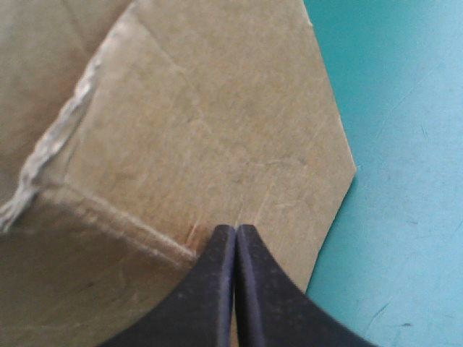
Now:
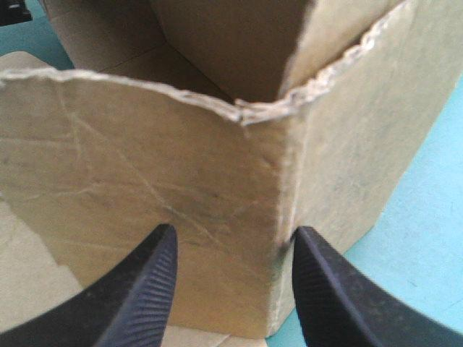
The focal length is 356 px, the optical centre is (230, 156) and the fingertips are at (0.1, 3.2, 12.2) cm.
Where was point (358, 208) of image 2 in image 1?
[305, 174]
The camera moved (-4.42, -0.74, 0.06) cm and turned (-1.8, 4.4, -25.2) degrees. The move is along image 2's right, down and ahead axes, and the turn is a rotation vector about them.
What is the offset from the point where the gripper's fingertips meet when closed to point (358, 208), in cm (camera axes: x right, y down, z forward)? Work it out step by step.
In image 1: (305, 174)
Lens distortion: small
Corrected for the turn = (305, 174) rotated by (1.8, -4.4, 25.2) degrees = (265, 187)
Shift in x = 265 - 358 = -93 px
Pixels from centre = 265 - 230 = 35 px
Depth = (focal length · move right - pixels from centre · move ahead) / shift = (356 · (-4.42) - 35 · 0.06) / (-93) = (-1573.52 - 2.1) / (-93) = -1575.62 / (-93) = 16.9 cm
Right of the camera = (x - centre x) · depth / focal length = (358 - 230) · 16.9 / 356 = 6.1 cm
Down from the camera = (y - centre y) · depth / focal length = (208 - 156) · 16.9 / 356 = 2.5 cm
Offset = (right, down, depth) - fingertips = (6.1, 2.5, 16.9) - (0.1, 3.2, 12.2) = (6.0, -0.7, 4.7) cm
Between the fingers? no
